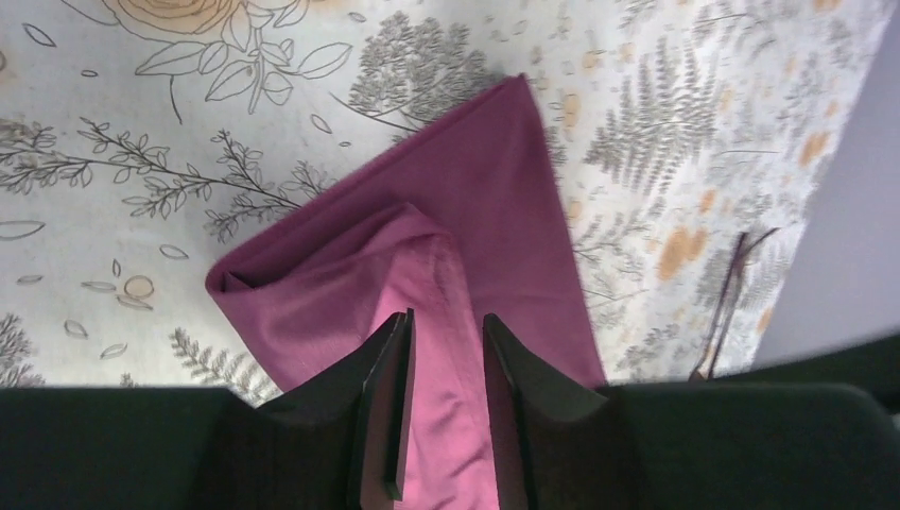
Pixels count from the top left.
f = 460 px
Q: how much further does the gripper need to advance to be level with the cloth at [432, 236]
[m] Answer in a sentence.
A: Projected onto the approach axis, the distance from the fingertips to the cloth at [432, 236] comes to 0.050 m.
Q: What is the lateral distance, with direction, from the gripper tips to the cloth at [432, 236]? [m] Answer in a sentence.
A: The lateral move that lines the hand up with the cloth at [432, 236] is 0.006 m to the left.
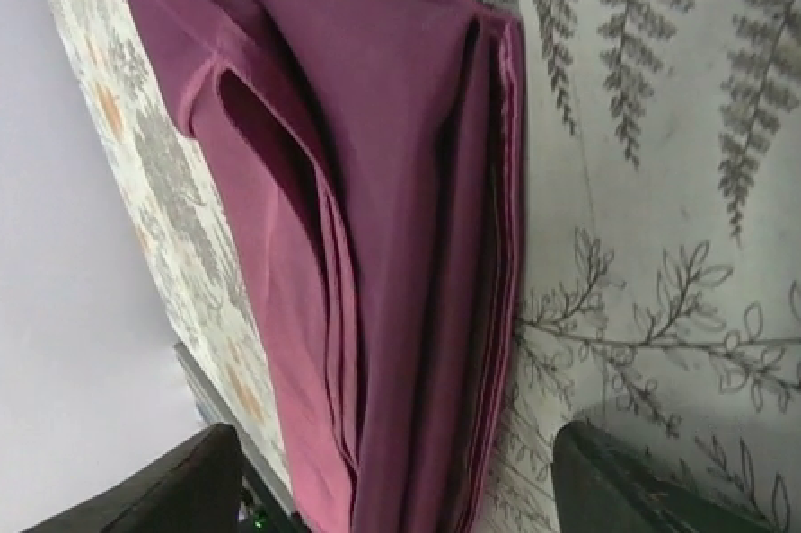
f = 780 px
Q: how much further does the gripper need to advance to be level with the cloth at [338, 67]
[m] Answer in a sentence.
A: Projected onto the approach axis, the distance from the fingertips to the cloth at [338, 67] comes to 0.049 m.
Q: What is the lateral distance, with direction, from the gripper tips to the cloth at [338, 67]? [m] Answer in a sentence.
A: The lateral move that lines the hand up with the cloth at [338, 67] is 0.011 m to the left.
